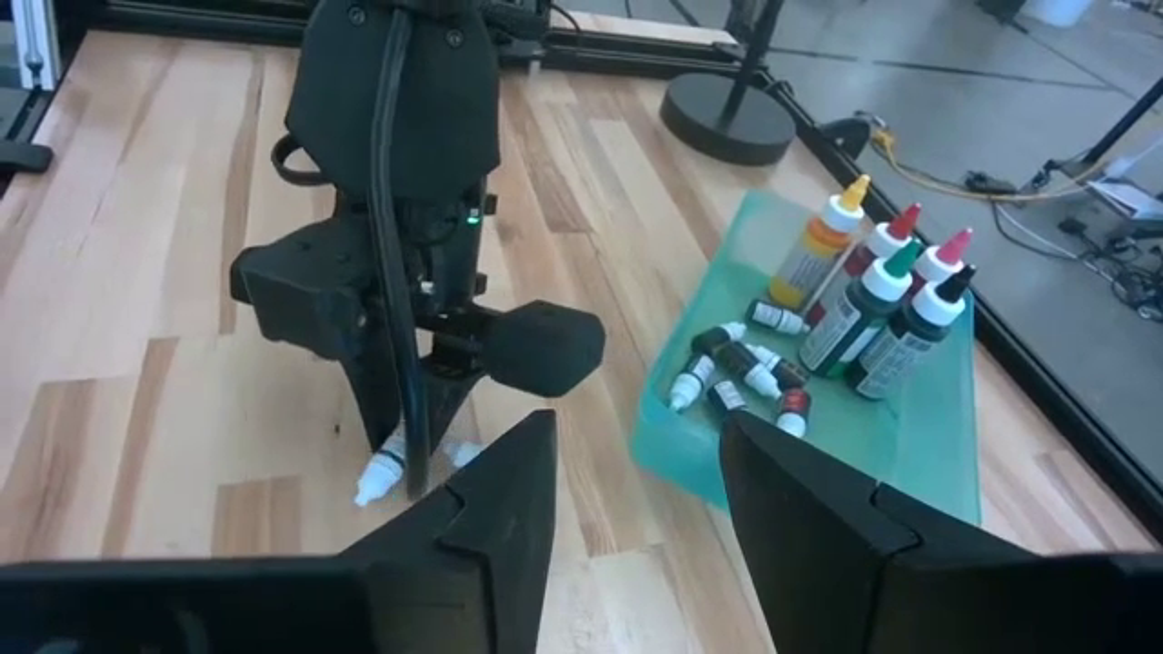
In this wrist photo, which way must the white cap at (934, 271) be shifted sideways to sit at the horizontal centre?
left
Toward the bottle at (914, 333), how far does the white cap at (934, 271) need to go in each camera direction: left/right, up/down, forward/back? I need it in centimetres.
2.3 cm to the left, 4.2 cm down and 1.6 cm back
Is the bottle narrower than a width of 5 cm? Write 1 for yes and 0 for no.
1
